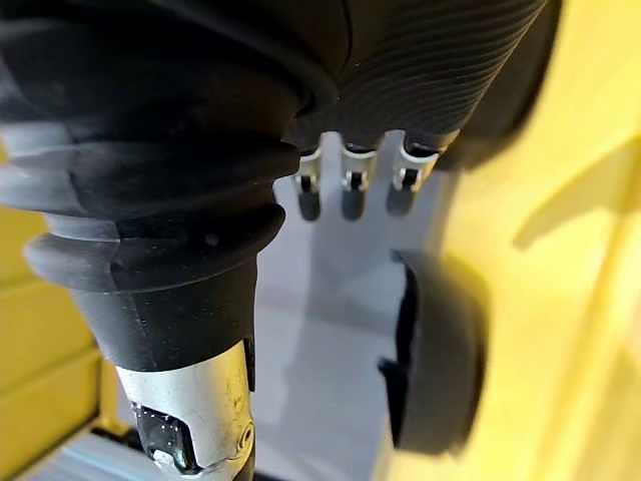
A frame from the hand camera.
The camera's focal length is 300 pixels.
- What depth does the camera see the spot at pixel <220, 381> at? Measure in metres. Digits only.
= 0.088
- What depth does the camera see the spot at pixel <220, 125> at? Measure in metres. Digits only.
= 0.055
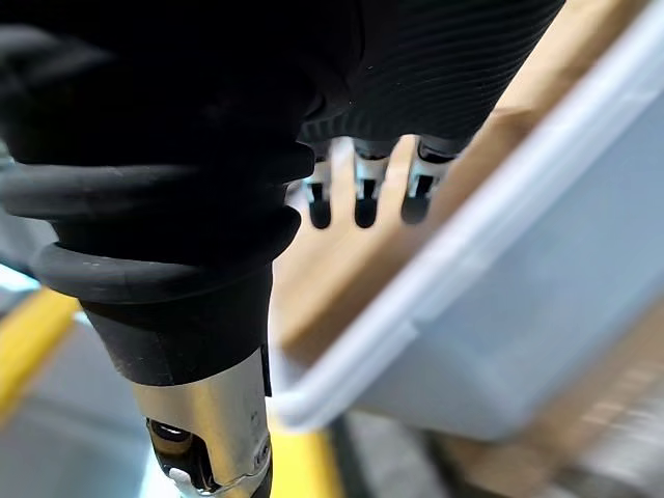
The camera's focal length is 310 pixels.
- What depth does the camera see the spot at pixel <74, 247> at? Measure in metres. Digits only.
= 0.060
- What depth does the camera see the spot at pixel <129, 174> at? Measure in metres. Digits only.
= 0.050
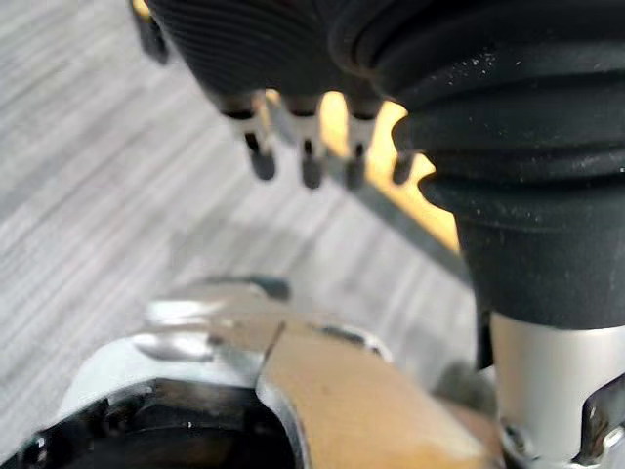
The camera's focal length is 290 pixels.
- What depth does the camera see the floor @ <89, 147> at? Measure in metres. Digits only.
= 0.525
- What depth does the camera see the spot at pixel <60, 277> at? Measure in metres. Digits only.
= 0.472
